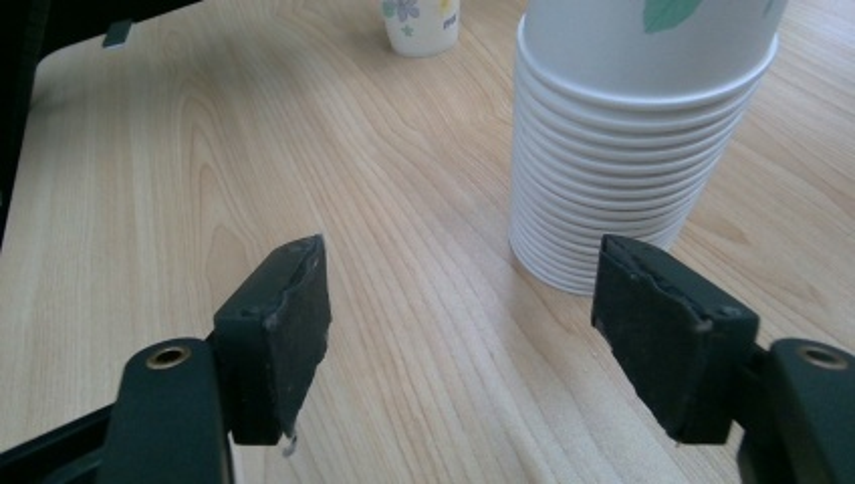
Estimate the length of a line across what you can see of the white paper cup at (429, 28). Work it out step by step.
Physical size ≈ 4.9 cm
Edge pixels: (388, 28), (456, 28)
Size in pixels = 456 - 388 = 68 px
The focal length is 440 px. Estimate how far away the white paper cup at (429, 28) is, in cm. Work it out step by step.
Distance from the camera = focal length · physical size / size in pixels = 440 · 4.9 / 68 = 31.7 cm
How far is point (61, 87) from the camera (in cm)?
37.0
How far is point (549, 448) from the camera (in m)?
0.16
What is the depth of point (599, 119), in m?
0.12
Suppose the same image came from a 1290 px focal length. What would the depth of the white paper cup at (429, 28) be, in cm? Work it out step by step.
Distance from the camera = focal length · physical size / size in pixels = 1290 · 4.9 / 68 = 93.0 cm
